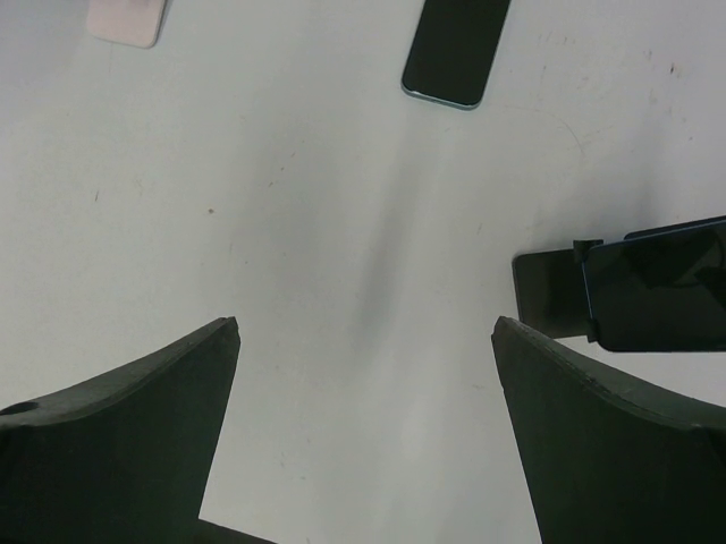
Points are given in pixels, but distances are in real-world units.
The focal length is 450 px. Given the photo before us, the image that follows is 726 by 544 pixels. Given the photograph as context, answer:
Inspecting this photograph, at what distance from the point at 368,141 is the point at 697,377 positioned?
1.067 ft

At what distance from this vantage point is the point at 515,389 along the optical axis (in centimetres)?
12.7

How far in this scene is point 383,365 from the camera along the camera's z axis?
1.184ft

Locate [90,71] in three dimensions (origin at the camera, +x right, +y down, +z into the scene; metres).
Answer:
(-0.252, -0.184, 0.397)

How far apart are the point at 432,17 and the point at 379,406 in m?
0.330

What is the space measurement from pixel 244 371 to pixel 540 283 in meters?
0.251

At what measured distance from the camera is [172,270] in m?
0.377

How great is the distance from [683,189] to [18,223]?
567 millimetres

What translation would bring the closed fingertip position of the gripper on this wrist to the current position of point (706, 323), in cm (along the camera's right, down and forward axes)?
(18.8, 1.0, 9.3)

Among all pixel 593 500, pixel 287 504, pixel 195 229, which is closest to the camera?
pixel 593 500

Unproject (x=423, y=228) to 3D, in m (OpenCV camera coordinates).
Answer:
(0.046, -0.039, 0.368)

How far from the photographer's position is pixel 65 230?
38.6cm

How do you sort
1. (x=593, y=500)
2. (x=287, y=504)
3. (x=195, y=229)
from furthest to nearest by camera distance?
(x=195, y=229) → (x=287, y=504) → (x=593, y=500)

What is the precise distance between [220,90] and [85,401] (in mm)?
371

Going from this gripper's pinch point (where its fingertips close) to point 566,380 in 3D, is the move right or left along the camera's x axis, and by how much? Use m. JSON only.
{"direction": "right", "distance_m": 0.044}

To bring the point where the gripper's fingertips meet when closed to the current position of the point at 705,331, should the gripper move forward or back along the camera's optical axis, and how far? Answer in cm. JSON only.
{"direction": "forward", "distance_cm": 9.4}

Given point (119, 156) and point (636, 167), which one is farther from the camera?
point (119, 156)

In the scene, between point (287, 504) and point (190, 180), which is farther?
point (190, 180)

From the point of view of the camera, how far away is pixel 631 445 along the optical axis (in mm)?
71

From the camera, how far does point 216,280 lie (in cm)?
37.5

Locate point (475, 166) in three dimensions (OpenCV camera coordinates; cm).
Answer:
(9.0, -9.1, 36.9)

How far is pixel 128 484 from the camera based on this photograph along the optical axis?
0.082 m

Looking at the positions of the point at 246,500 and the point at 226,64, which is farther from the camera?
the point at 226,64

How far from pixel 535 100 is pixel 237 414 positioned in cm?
36.1

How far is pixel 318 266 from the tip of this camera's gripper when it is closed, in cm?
22.6

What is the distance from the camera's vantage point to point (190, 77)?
391 mm

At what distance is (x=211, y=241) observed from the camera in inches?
14.87
